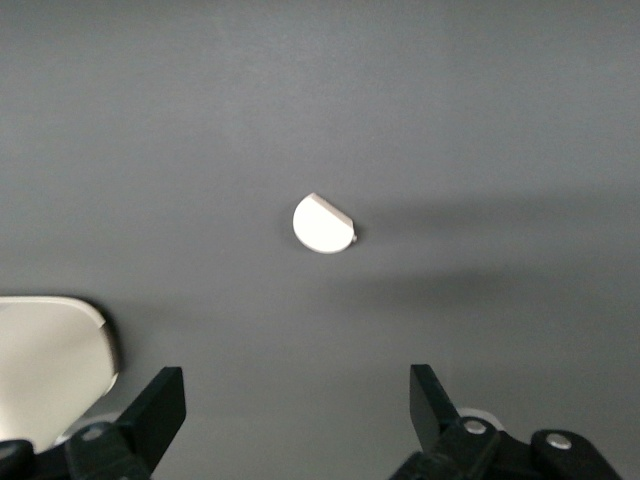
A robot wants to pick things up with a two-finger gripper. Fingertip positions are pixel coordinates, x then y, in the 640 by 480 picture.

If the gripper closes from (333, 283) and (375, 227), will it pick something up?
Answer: No

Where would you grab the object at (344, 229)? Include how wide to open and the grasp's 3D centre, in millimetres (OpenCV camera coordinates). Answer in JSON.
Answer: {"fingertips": [[307, 247], [340, 200]], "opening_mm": 62, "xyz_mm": [0, -20, 404]}

